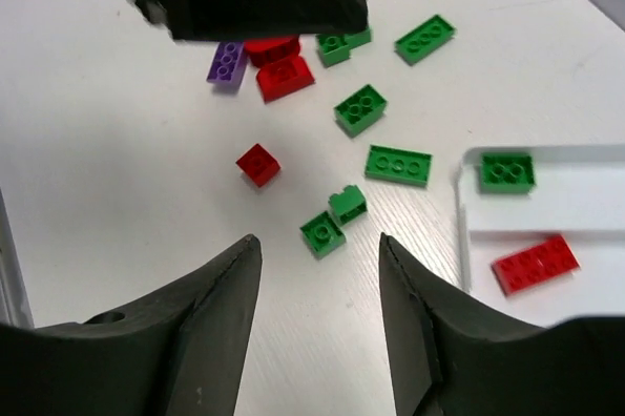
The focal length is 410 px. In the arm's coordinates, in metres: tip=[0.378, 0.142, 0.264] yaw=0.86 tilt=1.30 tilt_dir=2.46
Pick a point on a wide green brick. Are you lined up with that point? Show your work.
Wide green brick: pixel (323, 235)
Going straight down, the gripper lands at: (355, 325)
Gap right in the image ~ -0.031 m
Gap up in the image ~ 0.082 m
Image right, in the arm's axes = (cos(yaw), sin(yaw)) = (cos(0.86), sin(0.86)) = (0.652, 0.758)
Image up, in the arm's axes = (-sin(yaw), cos(yaw)) = (-0.758, 0.652)
Move = gap right * image right + gap up * image up = -0.031 * (0.652, 0.758) + 0.082 * (-0.758, 0.652) = (-0.082, 0.030) m
Target = tip + move = (0.378, 0.142) + (-0.082, 0.030) = (0.296, 0.172) m
Distance to move = sqrt((-0.082)**2 + 0.030**2) = 0.087 m
Lined up (within 0.02 m)? 0.087 >= 0.02, so no
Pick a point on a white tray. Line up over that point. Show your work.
White tray: pixel (601, 195)
Going straight down, the gripper lands at: (355, 325)
Gap right in the image ~ 0.236 m
Gap up in the image ~ 0.115 m
Image right, in the arm's axes = (cos(yaw), sin(yaw)) = (cos(0.86), sin(0.86)) = (0.652, 0.758)
Image up, in the arm's axes = (-sin(yaw), cos(yaw)) = (-0.758, 0.652)
Move = gap right * image right + gap up * image up = 0.236 * (0.652, 0.758) + 0.115 * (-0.758, 0.652) = (0.067, 0.254) m
Target = tip + move = (0.378, 0.142) + (0.067, 0.254) = (0.445, 0.396) m
Distance to move = sqrt(0.067**2 + 0.254**2) = 0.263 m
Already lined up (within 0.02 m)? 0.263 >= 0.02, so no
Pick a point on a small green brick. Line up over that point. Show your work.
Small green brick: pixel (362, 108)
Going straight down, the gripper lands at: (355, 325)
Gap right in the image ~ 0.011 m
Gap up in the image ~ 0.217 m
Image right, in the arm's axes = (cos(yaw), sin(yaw)) = (cos(0.86), sin(0.86)) = (0.652, 0.758)
Image up, in the arm's axes = (-sin(yaw), cos(yaw)) = (-0.758, 0.652)
Move = gap right * image right + gap up * image up = 0.011 * (0.652, 0.758) + 0.217 * (-0.758, 0.652) = (-0.157, 0.150) m
Target = tip + move = (0.378, 0.142) + (-0.157, 0.150) = (0.221, 0.292) m
Distance to move = sqrt((-0.157)**2 + 0.150**2) = 0.217 m
Already lined up (within 0.02 m)? 0.217 >= 0.02, so no
